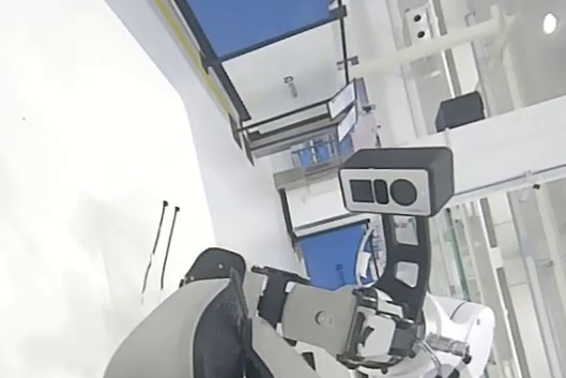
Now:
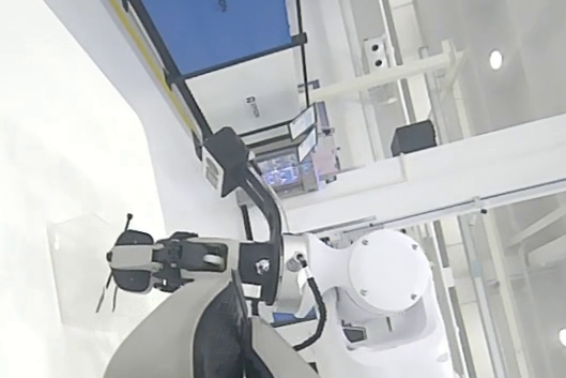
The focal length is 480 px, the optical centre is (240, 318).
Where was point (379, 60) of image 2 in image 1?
[421, 31]
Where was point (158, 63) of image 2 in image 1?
[194, 46]
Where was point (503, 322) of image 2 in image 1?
[557, 304]
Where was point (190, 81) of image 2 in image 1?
[227, 64]
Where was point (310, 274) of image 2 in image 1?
moved
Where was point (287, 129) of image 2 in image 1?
[326, 108]
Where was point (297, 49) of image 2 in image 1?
[336, 24]
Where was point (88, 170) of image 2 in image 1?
[132, 149]
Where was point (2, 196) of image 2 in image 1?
[51, 174]
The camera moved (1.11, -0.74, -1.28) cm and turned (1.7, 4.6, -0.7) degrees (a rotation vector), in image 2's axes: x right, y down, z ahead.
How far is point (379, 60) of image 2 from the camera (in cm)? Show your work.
Match in image 1: (421, 31)
Lens distortion: small
Without the rotation = (421, 31) rotated by (-1.7, -4.6, 0.7) degrees = (379, 59)
Disparity in y = 59 − 60 = -1 px, too small to triangulate
Estimated depth ≈ 427.7 cm
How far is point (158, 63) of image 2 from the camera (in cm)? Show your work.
Match in image 1: (194, 46)
Lens distortion: small
Without the rotation = (194, 46) rotated by (-1.7, -4.6, 0.7) degrees = (159, 61)
Disparity in y = 61 − 63 = -2 px, too small to triangulate
Estimated depth ≈ 294.8 cm
